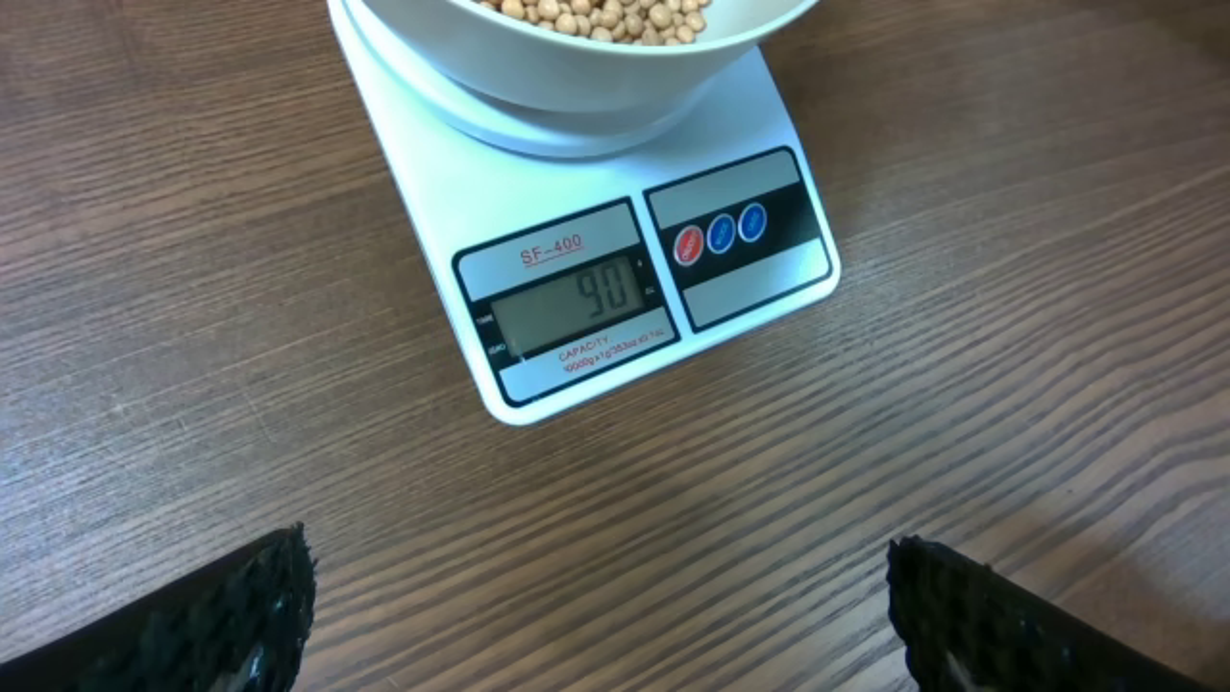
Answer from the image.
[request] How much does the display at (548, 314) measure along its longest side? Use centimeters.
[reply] 5 cm
